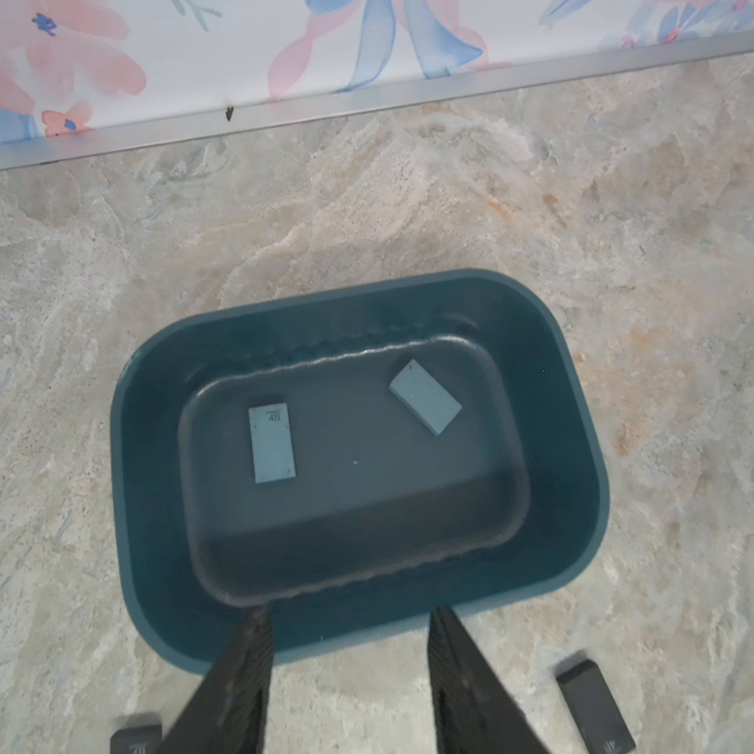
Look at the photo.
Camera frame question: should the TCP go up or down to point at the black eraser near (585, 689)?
It has to go down to point at the black eraser near (585, 689).

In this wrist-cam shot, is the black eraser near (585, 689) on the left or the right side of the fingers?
I'd say right.

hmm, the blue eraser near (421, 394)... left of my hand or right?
Right, no doubt.

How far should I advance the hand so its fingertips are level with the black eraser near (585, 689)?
Around 3.3 inches to go.

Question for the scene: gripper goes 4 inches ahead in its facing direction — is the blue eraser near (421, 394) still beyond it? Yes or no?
Yes.

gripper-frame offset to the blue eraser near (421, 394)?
In the gripper frame, the offset from the fingertips to the blue eraser near (421, 394) is 1.8 inches right, 1.7 inches down and 7.2 inches forward.

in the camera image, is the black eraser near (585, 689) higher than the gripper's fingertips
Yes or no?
No.

